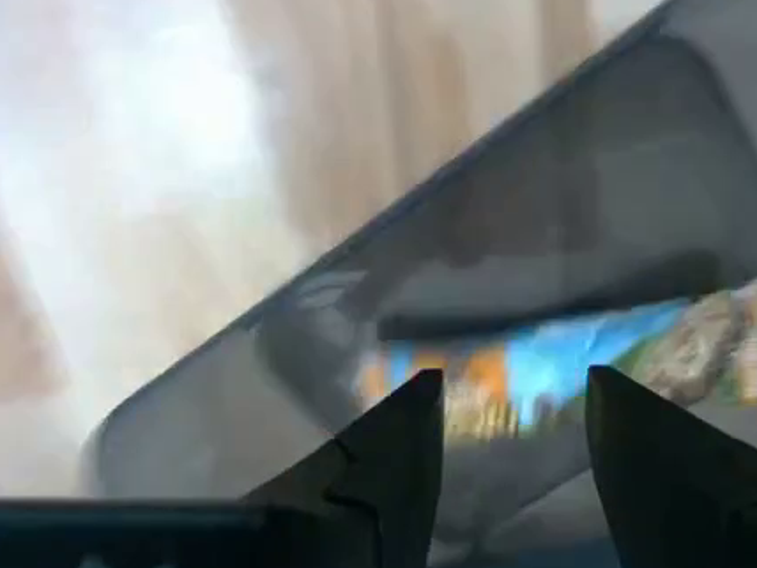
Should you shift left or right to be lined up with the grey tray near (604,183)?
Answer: right
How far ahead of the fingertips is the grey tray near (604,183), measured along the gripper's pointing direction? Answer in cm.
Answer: 9.3
